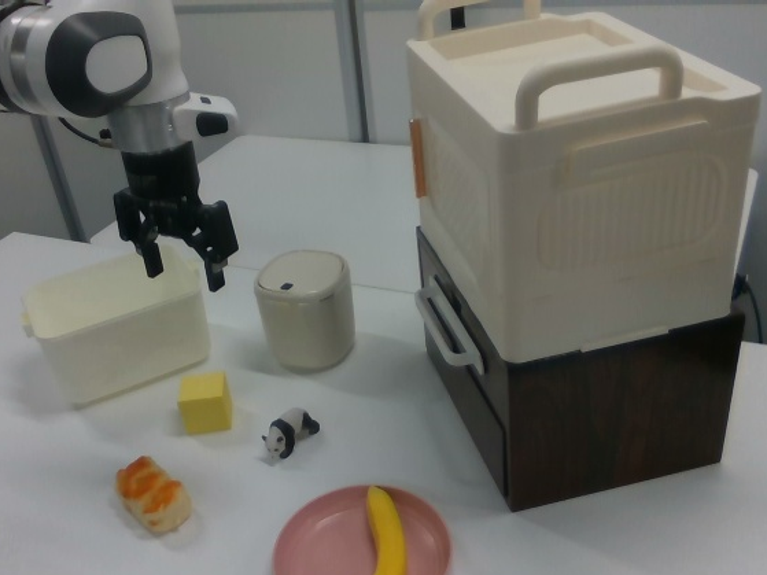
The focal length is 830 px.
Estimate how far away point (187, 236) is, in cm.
89.2
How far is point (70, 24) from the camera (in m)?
0.707
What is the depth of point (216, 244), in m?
0.882
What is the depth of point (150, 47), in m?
0.782
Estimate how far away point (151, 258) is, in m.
0.962
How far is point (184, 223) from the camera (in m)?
0.892
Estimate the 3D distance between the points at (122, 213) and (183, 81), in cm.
17.9
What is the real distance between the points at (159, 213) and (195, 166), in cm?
6.7
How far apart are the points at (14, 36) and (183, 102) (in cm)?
17.0
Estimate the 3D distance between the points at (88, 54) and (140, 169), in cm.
15.7
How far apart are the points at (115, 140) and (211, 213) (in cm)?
11.9
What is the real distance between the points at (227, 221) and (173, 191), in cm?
6.4
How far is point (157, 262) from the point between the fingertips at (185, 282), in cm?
4.6
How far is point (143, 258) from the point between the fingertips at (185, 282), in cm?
5.6
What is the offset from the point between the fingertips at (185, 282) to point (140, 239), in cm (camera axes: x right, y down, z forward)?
-4.9, -4.7, -1.4
